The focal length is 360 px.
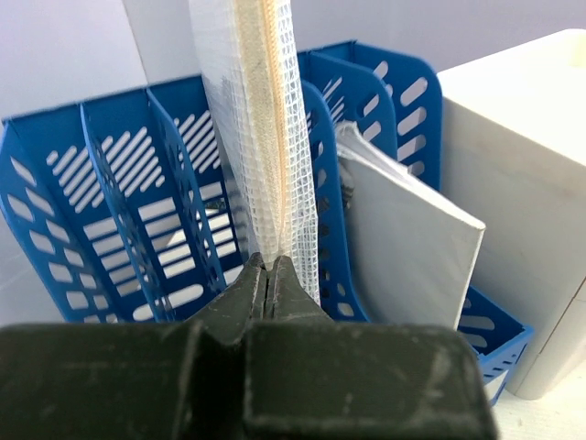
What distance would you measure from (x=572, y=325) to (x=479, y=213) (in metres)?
0.114

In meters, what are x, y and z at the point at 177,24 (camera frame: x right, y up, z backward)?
(-0.160, 0.292, -0.523)

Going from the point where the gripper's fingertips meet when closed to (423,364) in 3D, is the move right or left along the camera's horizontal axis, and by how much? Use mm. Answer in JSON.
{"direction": "right", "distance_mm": 18}

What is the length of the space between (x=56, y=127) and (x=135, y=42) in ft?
1.196

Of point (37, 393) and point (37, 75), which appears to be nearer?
point (37, 393)

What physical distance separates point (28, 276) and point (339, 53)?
414 mm

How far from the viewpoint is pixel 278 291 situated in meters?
0.103

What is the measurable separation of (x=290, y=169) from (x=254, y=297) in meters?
0.057

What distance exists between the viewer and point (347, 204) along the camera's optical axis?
29.3cm

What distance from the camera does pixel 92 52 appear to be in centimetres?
46.8

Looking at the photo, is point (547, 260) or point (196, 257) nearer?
point (547, 260)

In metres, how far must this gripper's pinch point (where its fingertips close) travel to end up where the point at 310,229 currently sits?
0.021

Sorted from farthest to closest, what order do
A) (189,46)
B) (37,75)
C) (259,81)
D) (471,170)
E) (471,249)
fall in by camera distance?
1. (189,46)
2. (37,75)
3. (471,170)
4. (471,249)
5. (259,81)

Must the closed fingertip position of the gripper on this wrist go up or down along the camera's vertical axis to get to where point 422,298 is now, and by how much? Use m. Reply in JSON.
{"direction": "down", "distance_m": 0.036}

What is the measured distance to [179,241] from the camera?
0.395m

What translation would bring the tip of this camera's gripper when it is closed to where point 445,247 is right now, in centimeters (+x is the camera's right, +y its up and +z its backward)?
(9.9, 0.2, -6.1)

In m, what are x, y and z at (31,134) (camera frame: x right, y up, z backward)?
(-0.183, 0.064, -0.256)

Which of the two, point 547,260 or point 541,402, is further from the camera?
point 541,402

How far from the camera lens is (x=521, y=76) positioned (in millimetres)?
384

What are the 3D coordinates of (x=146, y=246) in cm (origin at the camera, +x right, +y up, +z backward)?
(-14.0, -2.3, -36.0)

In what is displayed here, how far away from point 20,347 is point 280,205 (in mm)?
108

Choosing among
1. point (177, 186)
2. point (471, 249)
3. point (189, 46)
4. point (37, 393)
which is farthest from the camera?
point (189, 46)

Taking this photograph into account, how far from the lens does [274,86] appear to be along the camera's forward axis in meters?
0.125

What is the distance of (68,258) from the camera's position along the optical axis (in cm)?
26.7

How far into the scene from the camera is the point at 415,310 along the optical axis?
26.6 centimetres

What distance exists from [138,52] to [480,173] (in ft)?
1.718

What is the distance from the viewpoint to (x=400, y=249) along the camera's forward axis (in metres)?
0.252
